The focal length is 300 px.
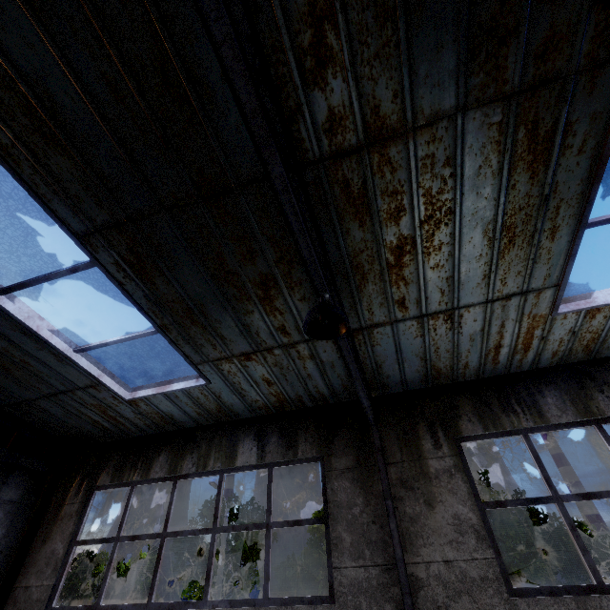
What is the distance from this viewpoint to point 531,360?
5633mm

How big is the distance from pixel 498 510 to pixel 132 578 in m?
28.7

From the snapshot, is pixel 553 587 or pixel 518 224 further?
pixel 553 587

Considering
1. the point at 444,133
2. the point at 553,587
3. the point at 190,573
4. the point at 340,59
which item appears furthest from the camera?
the point at 190,573

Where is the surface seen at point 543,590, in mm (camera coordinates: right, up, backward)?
(3199, -3824, -4086)

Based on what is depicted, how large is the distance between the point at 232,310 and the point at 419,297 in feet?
9.38

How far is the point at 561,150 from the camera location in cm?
321

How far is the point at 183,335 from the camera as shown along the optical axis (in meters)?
5.10

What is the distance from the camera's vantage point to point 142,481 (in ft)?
22.4

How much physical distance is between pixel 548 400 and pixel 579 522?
2421cm

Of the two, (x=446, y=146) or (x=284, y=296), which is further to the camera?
(x=284, y=296)

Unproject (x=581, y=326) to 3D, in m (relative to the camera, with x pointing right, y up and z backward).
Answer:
(4.56, -0.35, -5.02)

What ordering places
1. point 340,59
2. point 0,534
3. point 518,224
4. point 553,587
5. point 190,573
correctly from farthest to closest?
point 190,573, point 0,534, point 553,587, point 518,224, point 340,59

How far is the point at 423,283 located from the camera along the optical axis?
439cm

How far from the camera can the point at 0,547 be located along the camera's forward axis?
624 centimetres

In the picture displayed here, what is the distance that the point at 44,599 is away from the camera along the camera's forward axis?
584 cm

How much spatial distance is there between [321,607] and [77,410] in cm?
608

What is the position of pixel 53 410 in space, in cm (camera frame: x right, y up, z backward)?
(-551, -231, -670)

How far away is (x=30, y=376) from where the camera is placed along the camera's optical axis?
5.85m

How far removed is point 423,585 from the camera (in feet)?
14.5

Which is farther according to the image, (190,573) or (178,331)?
(190,573)

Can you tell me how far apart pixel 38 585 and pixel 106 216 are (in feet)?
24.8

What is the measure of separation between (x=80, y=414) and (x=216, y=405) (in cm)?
312
